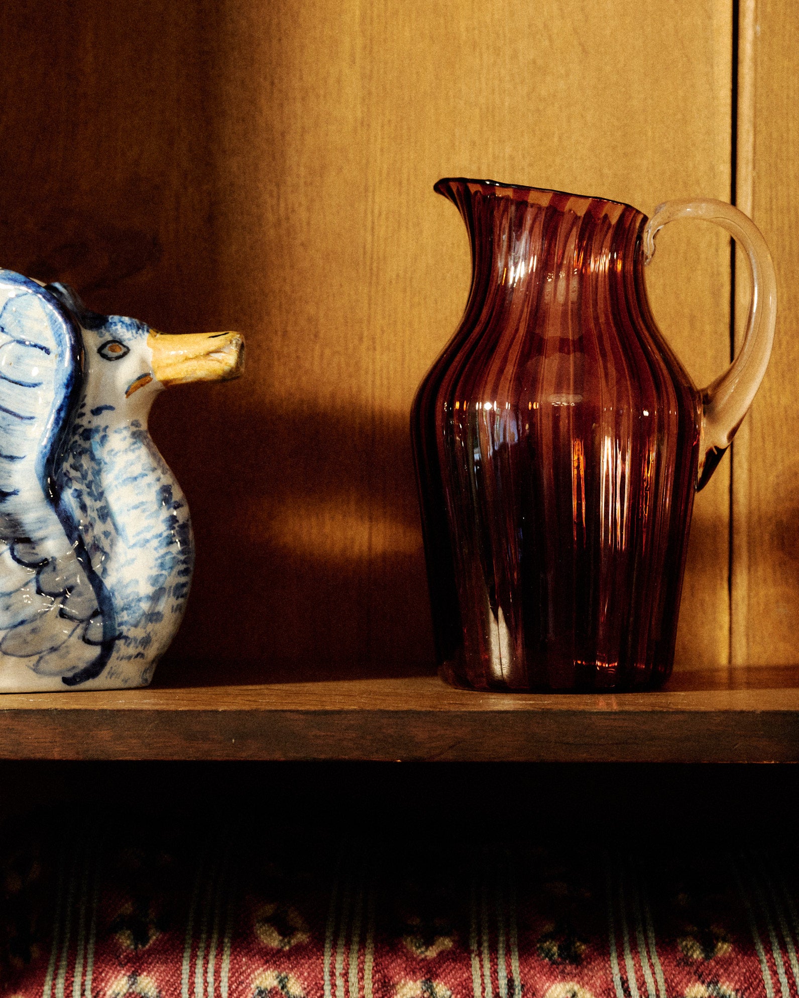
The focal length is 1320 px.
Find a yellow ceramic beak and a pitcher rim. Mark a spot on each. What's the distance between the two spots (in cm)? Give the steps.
Yellow ceramic beak: at (196, 357), depth ≈ 50.6 cm
Pitcher rim: at (527, 188), depth ≈ 50.5 cm
Difference in the image plane ≈ 14.2 cm
Depth difference = 50.6 − 50.5 = 0.1 cm
Distance = √(difference in the image plane² + depth difference²) = √(14.2² + 0.1²) = 14.2 cm
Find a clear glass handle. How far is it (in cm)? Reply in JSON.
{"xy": [757, 327], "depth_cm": 51.5}
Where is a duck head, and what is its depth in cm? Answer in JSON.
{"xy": [148, 360], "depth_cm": 51.4}
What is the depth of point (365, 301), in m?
0.632
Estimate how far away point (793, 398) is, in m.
0.625
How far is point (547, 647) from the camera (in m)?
0.487
